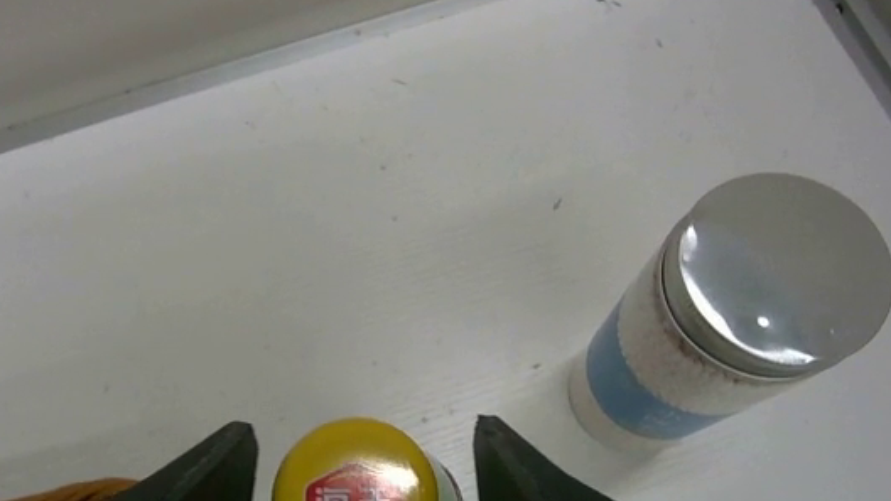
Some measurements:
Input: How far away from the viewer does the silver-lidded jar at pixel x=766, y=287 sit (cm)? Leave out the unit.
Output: 17.8
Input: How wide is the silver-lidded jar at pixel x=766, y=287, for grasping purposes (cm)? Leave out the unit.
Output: 5.7
